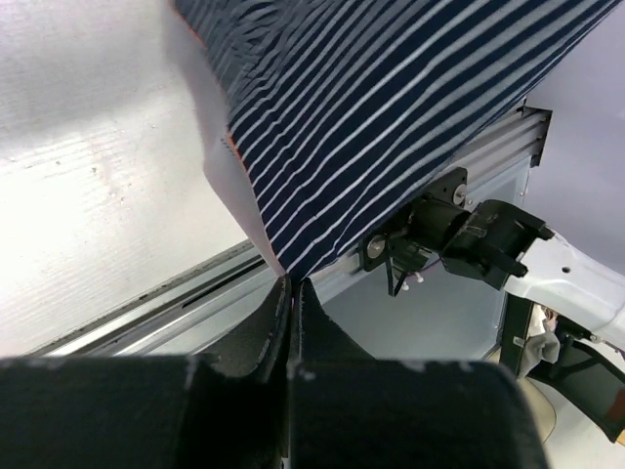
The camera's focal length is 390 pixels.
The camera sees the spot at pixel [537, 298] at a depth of 37 centimeters.
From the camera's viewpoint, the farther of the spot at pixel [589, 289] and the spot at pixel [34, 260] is the spot at pixel [589, 289].
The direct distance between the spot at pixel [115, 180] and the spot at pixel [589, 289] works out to 41 centimeters.
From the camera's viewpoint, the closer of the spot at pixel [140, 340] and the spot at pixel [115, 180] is the spot at pixel [115, 180].
